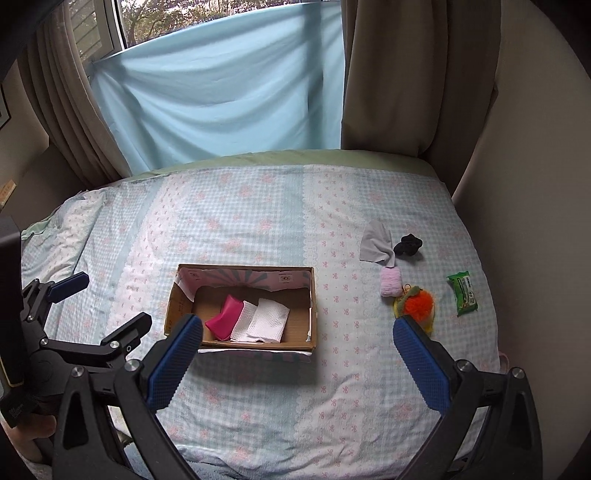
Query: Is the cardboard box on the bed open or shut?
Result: The cardboard box is open at the top.
Query: Guess how far point [481, 256] is from the lens. Spell it out.
Result: twenty-seven inches
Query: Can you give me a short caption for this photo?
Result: Two black gripper arms with blue pads reach over a bed with a cardboard box and a few small items on it.
Query: Of the light blue sheet at [221, 92] and the magenta pouch at [225, 317], which one is farther from the camera?
Result: the light blue sheet
Query: how far away is the black scrunchie at [408, 244] from the camera in this shot
Spell it out.
Result: twenty-one inches
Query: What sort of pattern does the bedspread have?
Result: It has pale checked bands alternating with bands of small pink motifs.
Query: Find the difference in distance from the camera, point [301, 123] versus the green wipes pack at [462, 293]. Spell it out.
Result: nineteen inches
